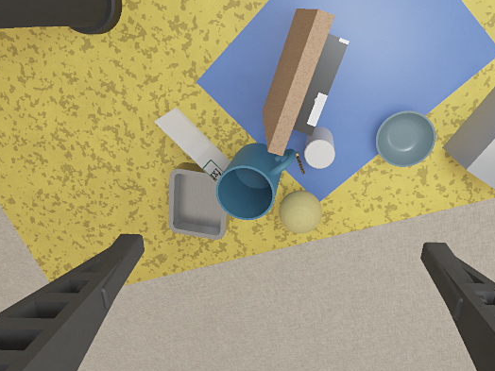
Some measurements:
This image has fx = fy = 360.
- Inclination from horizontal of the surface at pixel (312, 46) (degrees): 11°
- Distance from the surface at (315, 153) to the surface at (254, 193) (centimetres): 13.4cm
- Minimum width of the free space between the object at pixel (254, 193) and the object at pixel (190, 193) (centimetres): 0.6cm
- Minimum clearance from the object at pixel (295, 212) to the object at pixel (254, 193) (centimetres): 2.0cm
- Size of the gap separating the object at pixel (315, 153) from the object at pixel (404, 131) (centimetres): 6.0cm
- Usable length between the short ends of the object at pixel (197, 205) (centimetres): 9.9cm
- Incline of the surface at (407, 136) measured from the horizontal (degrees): 0°
